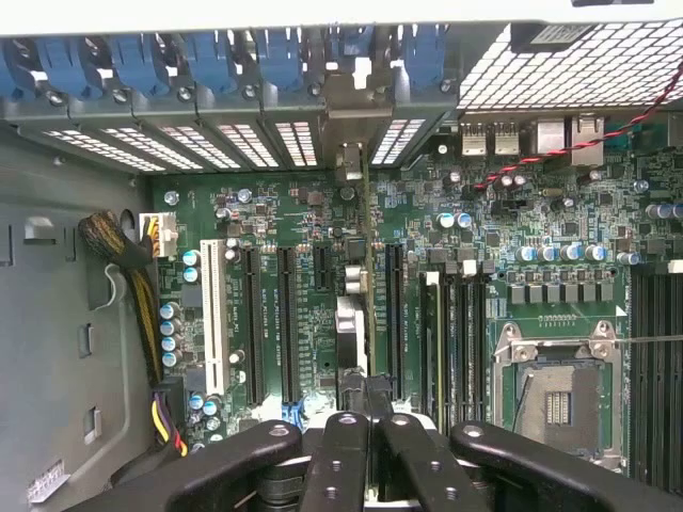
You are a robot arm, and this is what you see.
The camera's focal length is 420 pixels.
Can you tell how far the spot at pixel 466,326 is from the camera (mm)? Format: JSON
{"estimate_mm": 242}
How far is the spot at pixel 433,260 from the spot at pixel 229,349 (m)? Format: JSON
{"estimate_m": 0.128}
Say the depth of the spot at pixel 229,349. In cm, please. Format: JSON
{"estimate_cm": 24.2}
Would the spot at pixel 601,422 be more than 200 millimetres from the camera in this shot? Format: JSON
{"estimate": true}
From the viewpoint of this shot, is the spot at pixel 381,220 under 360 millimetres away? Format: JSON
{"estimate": true}
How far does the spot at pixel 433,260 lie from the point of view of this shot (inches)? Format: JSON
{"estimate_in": 9.4}
